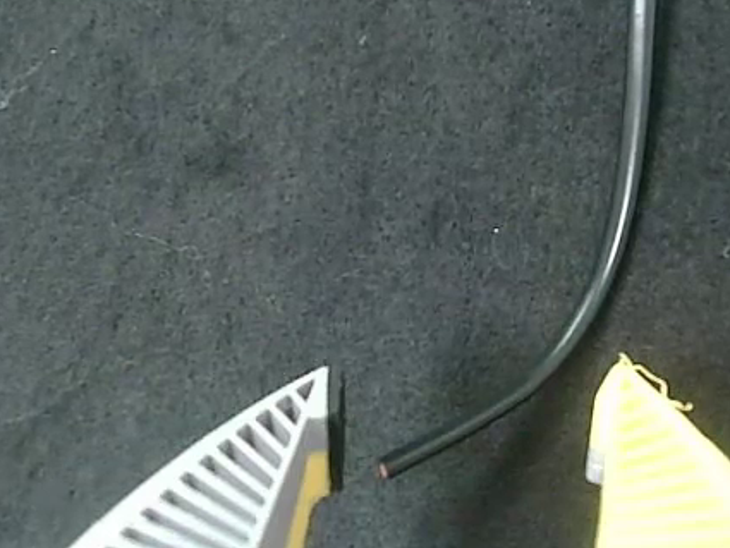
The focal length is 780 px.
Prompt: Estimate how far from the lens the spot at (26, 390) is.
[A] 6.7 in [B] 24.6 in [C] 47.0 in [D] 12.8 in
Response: A

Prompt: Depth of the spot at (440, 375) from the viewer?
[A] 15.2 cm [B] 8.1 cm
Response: A

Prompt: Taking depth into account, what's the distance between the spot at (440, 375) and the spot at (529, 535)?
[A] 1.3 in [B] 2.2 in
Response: A

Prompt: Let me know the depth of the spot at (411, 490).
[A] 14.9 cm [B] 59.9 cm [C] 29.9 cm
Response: A

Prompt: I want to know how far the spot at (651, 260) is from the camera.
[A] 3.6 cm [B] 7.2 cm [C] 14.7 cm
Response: C

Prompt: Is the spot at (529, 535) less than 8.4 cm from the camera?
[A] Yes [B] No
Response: B

